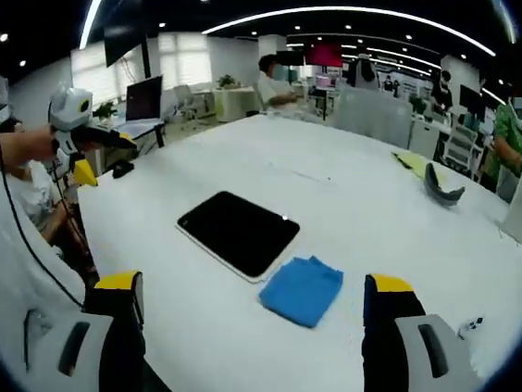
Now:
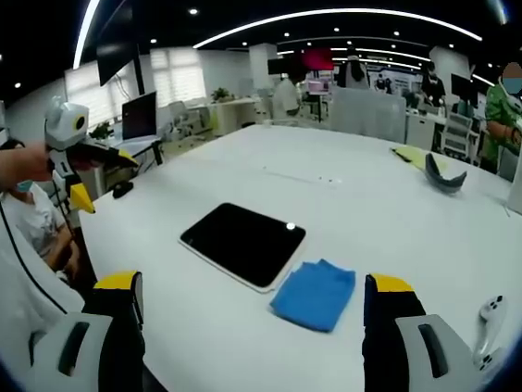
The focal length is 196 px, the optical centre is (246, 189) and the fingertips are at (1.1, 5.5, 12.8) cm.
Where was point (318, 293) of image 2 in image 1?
[306, 289]
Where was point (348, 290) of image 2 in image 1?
[335, 289]
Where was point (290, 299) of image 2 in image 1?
[279, 292]
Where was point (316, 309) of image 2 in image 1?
[304, 304]
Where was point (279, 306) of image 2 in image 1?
[268, 298]
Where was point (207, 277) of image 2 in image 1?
[201, 264]
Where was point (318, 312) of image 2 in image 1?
[305, 308]
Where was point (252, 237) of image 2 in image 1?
[247, 227]
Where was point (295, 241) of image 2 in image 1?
[289, 235]
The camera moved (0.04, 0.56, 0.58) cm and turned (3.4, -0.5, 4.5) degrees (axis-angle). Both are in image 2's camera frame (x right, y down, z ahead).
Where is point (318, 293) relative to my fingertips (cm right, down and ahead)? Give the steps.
Match in image 1: (306, 289)
Lens distortion: too large to triangulate
Depth ≈ 24.5 cm
Right of the camera ≈ 10.7 cm
Down from the camera ≈ 15.3 cm
From the fingertips = (right, down, depth) - fingertips = (10.7, 15.3, 24.5) - (1.1, 5.5, 12.8) = (9.6, 9.8, 11.7) cm
Between the fingers? no
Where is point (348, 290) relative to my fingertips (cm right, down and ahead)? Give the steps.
Match in image 1: (335, 289)
Lens distortion: too large to triangulate
Depth ≈ 23.6 cm
Right of the camera ≈ 15.4 cm
Down from the camera ≈ 15.2 cm
From the fingertips = (right, down, depth) - fingertips = (15.4, 15.2, 23.6) - (1.1, 5.5, 12.8) = (14.3, 9.7, 10.8) cm
Between the fingers? no
